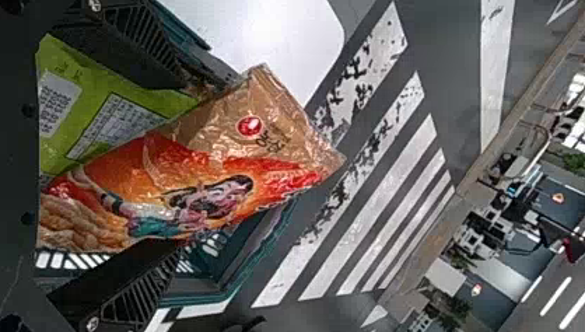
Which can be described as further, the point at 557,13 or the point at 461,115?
the point at 557,13

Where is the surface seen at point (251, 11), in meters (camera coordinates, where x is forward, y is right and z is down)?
(0.363, -0.050, -0.186)

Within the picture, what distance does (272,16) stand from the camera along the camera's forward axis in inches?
15.17

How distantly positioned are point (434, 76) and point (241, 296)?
2.355 meters

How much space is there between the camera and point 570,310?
6229 mm

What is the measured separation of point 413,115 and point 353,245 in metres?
1.522

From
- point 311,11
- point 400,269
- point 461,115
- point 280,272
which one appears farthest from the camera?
point 400,269

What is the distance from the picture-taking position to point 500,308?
39.205ft

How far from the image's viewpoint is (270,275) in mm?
2372

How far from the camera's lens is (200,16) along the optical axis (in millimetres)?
326

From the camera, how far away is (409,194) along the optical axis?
3745mm

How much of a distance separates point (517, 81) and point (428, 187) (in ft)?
7.472

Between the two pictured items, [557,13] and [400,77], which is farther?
[557,13]

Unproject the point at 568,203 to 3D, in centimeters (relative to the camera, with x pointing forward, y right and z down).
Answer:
(1110.0, 1019.5, 139.6)

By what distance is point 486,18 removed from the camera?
2.684m

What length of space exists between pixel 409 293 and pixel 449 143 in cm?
462.1

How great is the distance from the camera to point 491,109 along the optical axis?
442.6 centimetres

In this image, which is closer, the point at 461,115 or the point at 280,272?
the point at 280,272

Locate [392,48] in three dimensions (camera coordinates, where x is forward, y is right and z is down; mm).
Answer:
(1938, 643, -758)

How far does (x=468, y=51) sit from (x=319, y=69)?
2.904 meters

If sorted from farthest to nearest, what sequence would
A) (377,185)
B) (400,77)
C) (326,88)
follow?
(377,185) → (400,77) → (326,88)

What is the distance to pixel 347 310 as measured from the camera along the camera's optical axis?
461.5 centimetres

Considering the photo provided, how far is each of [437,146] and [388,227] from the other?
1.159 meters
